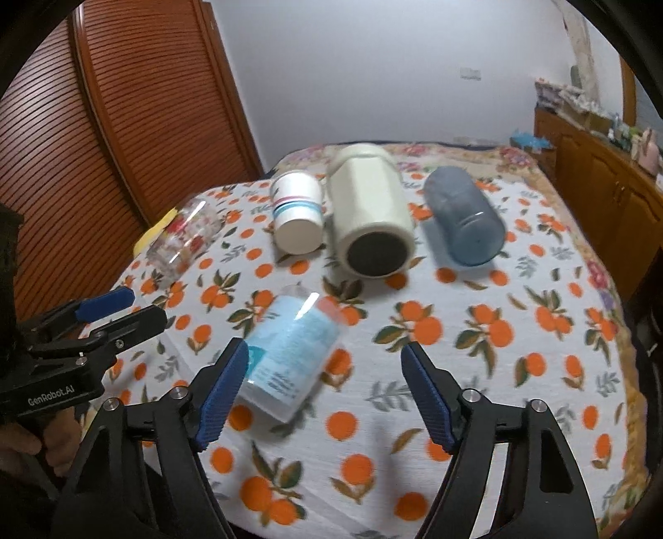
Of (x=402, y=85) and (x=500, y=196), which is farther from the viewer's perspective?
(x=402, y=85)

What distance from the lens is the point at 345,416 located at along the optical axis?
15.4 centimetres

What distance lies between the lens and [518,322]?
0.553 ft

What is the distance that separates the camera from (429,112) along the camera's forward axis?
1609 millimetres

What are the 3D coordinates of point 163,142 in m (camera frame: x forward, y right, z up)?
(0.735, -0.617, 0.506)

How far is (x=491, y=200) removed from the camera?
0.968 feet

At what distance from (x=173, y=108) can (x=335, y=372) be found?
3.676ft

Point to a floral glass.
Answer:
(185, 239)

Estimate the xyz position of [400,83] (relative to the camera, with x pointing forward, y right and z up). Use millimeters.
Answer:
(1497, 592, 1481)

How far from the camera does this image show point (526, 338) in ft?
0.512

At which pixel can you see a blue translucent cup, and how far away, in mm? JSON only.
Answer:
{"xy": [464, 216], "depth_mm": 196}

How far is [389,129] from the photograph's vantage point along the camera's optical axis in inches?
71.59

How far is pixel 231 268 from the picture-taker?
0.955 feet

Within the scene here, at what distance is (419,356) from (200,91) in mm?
1306

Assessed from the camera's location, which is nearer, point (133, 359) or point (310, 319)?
point (310, 319)

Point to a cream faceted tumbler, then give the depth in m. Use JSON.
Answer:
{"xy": [371, 216], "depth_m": 0.192}

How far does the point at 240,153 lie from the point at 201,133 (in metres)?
0.302

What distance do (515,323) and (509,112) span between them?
2.257m

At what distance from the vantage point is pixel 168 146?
30.03 inches

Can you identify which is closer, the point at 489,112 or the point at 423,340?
the point at 423,340
